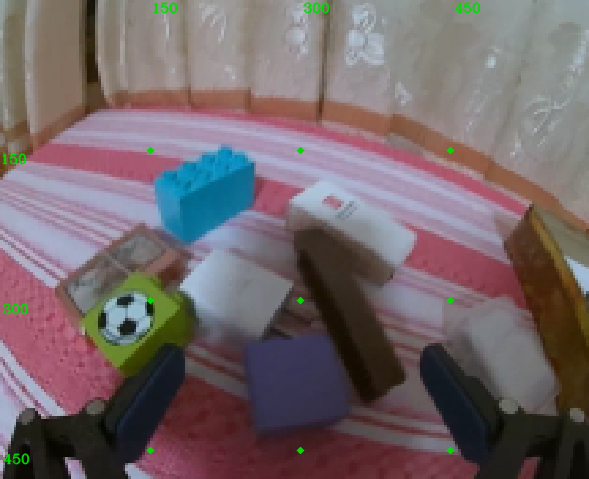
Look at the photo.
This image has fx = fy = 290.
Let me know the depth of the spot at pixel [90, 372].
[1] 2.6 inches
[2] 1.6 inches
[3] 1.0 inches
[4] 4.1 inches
[4] 4.1 inches

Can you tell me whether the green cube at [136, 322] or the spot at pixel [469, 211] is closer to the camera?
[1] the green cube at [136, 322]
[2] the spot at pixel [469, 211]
[1] the green cube at [136, 322]

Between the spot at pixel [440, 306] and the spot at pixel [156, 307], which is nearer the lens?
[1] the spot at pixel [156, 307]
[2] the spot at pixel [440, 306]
[1] the spot at pixel [156, 307]

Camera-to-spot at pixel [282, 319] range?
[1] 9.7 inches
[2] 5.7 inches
[2] 5.7 inches

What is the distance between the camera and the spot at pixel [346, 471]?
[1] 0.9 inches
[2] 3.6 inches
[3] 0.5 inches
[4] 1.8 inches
[2] 3.6 inches

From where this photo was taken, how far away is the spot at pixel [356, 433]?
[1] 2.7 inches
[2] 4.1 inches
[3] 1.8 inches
[2] 4.1 inches

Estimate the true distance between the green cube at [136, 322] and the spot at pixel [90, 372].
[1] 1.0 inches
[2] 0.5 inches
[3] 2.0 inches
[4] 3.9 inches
[3] 2.0 inches

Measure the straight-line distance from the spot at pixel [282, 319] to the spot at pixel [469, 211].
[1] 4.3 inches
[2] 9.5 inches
[2] 9.5 inches

